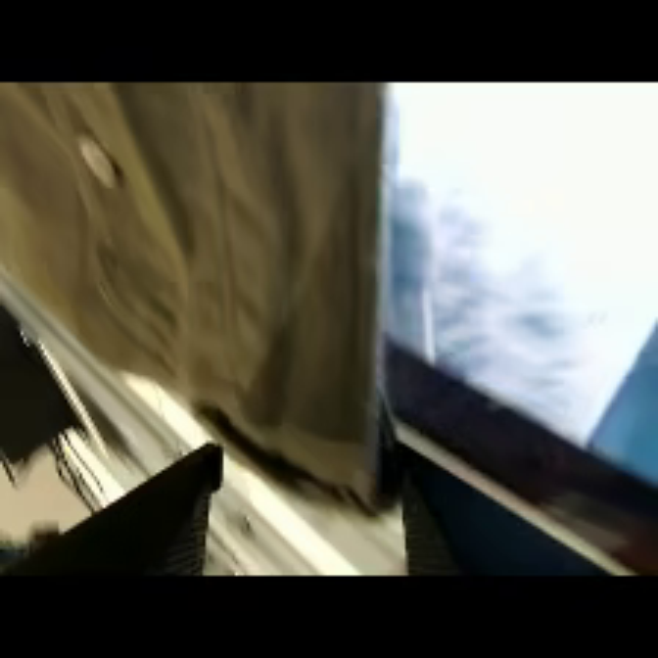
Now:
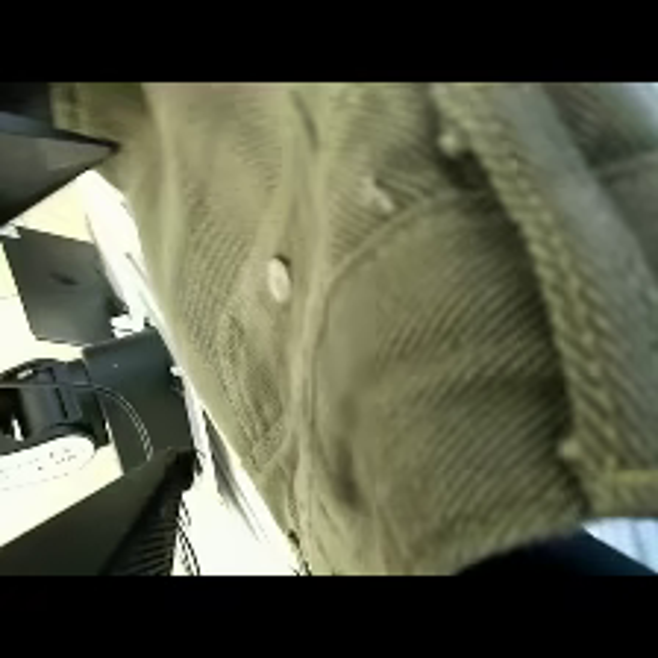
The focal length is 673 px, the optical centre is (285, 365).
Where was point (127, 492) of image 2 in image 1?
on the gripper
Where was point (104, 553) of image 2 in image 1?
on the gripper
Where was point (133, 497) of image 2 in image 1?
on the gripper
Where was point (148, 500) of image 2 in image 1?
on the gripper
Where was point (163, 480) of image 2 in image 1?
on the gripper
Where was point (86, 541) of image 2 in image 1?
on the gripper
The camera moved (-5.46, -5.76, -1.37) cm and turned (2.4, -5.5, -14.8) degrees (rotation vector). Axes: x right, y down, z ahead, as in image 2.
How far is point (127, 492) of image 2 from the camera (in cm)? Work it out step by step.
Match in image 1: it moves with the camera, so can't triangulate
Depth ≈ 13.7 cm
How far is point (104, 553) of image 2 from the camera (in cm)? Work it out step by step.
Match in image 1: it moves with the camera, so can't triangulate
Depth ≈ 11.4 cm
